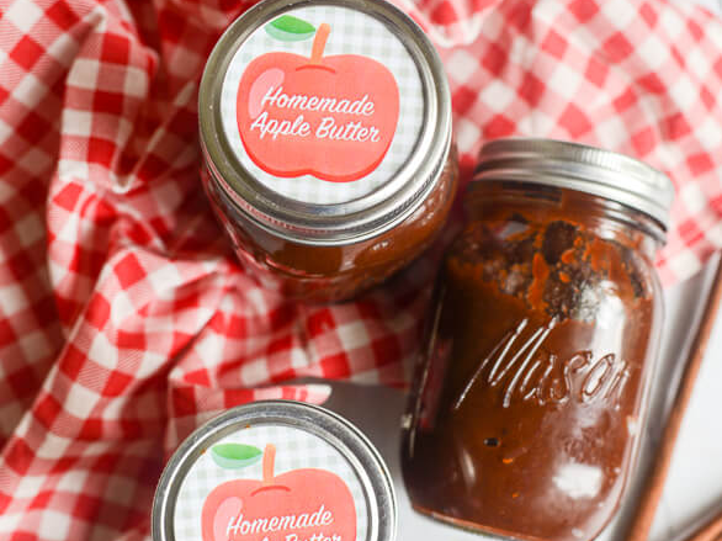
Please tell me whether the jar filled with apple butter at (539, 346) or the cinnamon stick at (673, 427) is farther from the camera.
The cinnamon stick, I'd say.

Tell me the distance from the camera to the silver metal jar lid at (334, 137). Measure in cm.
That's 38.9 cm.

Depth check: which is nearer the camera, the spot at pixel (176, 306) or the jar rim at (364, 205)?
the jar rim at (364, 205)

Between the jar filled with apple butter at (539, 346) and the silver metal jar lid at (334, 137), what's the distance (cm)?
That's roughly 9.2 cm.

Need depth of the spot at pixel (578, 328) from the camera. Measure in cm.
The depth is 42.4 cm.

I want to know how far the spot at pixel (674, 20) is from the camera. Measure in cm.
48.3 cm.

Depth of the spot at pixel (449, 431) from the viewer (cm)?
I'd say 43.7 cm.

